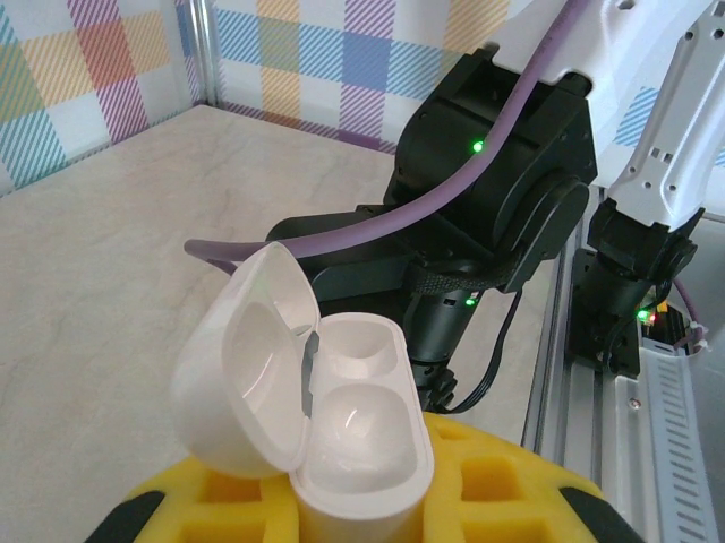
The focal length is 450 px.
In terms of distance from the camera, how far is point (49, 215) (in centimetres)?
57.3

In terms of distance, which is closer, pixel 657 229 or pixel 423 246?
pixel 423 246

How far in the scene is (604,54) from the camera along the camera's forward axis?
0.565ft

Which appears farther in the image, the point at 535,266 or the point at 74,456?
the point at 74,456

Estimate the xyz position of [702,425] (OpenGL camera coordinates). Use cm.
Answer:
(31.7, -14.0, -40.2)

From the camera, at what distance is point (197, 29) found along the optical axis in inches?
33.09

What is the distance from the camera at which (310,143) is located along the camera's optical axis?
2.578ft

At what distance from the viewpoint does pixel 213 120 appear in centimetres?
83.3

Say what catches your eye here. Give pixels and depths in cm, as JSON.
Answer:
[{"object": "white charging case", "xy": [354, 436], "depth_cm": 7.2}]

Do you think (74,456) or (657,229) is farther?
(657,229)

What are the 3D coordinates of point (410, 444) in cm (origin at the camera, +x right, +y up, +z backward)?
(0.8, -2.6, -6.7)

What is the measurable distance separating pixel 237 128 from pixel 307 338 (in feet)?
2.634

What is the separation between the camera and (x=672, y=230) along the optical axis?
0.393 m

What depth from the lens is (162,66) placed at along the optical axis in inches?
31.99

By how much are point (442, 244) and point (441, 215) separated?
1.9 centimetres

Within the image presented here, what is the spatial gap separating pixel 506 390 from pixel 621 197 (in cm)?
21.1

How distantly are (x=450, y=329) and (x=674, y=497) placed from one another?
284 millimetres

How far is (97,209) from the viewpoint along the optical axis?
589 mm
